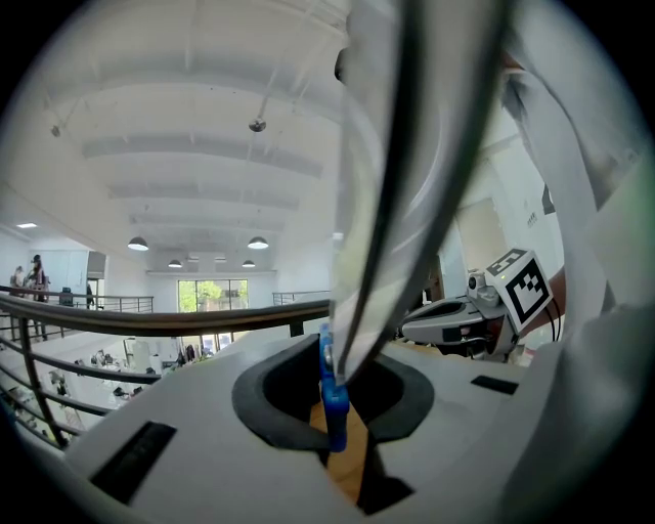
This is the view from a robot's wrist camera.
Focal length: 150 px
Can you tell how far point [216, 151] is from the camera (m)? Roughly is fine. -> 2.6 meters
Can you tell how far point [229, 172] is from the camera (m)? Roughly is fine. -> 3.3 meters
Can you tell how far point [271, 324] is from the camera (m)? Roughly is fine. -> 0.6 meters
